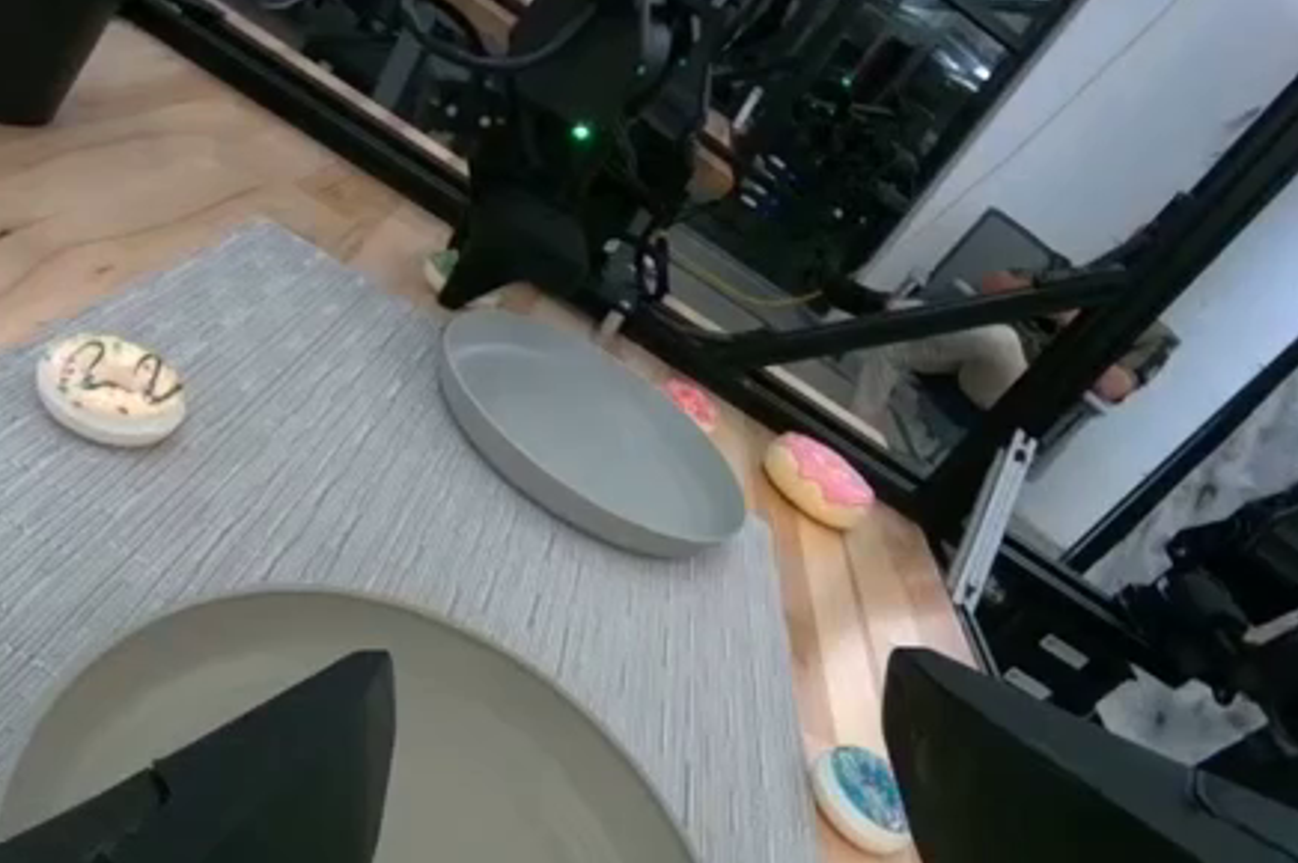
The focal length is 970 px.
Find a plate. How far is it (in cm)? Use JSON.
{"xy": [564, 418], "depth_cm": 56.0}
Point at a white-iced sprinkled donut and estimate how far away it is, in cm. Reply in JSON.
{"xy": [108, 382], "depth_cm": 33.7}
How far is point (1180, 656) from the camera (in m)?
0.822
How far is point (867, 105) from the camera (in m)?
3.240
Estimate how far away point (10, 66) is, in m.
0.456
